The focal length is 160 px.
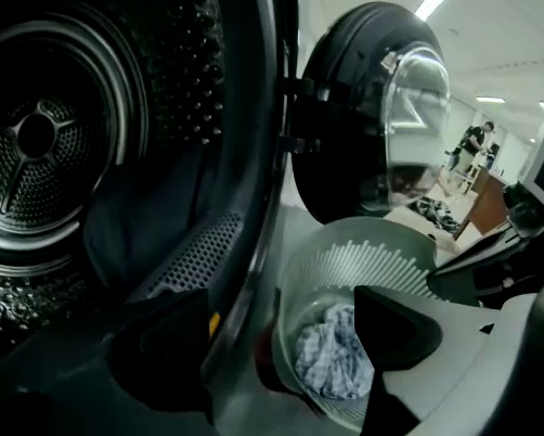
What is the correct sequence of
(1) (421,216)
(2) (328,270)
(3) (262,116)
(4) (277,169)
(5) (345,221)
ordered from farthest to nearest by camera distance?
(1) (421,216), (2) (328,270), (5) (345,221), (4) (277,169), (3) (262,116)

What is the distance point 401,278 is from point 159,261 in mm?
462

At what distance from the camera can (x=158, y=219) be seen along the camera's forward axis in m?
0.186

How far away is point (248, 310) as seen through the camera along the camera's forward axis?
0.214 m

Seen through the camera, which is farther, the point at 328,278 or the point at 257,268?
the point at 328,278

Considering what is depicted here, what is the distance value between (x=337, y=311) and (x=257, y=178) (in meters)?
0.407

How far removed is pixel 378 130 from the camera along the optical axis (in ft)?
0.494

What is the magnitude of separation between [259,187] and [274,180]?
0.115 ft

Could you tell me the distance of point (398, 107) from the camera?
0.449ft

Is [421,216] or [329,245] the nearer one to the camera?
[329,245]

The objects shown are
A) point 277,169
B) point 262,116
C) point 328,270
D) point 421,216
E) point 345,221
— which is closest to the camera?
point 262,116

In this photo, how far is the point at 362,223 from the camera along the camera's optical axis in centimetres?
29.5

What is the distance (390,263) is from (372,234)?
9.8 centimetres

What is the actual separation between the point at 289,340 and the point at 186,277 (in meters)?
0.343

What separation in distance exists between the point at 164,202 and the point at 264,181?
13.7cm

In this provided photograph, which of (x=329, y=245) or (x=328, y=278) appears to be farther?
(x=328, y=278)

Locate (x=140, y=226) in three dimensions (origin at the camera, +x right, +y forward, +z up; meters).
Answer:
(-0.165, 0.176, -0.012)

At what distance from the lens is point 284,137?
182 mm

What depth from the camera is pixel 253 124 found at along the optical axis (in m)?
0.162

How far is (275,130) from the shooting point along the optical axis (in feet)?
0.573

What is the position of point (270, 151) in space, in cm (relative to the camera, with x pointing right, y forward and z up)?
(-0.2, 18.4, 7.9)

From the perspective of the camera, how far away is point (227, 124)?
18.6cm

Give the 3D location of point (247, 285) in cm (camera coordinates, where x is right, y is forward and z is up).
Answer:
(-3.4, 21.8, -9.4)
